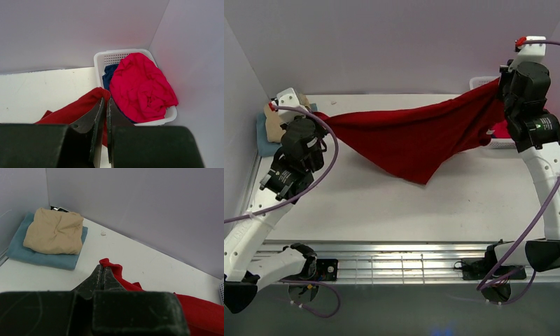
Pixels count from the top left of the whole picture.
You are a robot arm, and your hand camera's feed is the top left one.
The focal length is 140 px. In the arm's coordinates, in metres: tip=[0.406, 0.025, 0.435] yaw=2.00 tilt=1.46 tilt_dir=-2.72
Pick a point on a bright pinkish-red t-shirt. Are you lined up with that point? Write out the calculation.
Bright pinkish-red t-shirt: pixel (141, 87)
Spot straight below the gripper: (106, 101)
Offset right in the picture ~ 0.144 m
Offset up in the picture ~ 0.226 m
Picture right, in the arm's axes = (cos(yaw), sin(yaw)) = (cos(2.00), sin(2.00)) = (-0.416, 0.909)
Picture up, in the arm's axes = (-sin(yaw), cos(yaw)) = (-0.909, -0.416)
Move = offset right * picture right + offset up * picture up = 0.144 * (-0.416, 0.909) + 0.226 * (-0.909, -0.416) = (-0.265, 0.037) m
New position = tip + move = (0.406, 0.025) + (-0.265, 0.037) = (0.141, 0.062) m
Length of the move = sqrt((-0.265)**2 + 0.037**2) = 0.268 m
Lined up (within 0.02 m)? 0.268 >= 0.02, so no
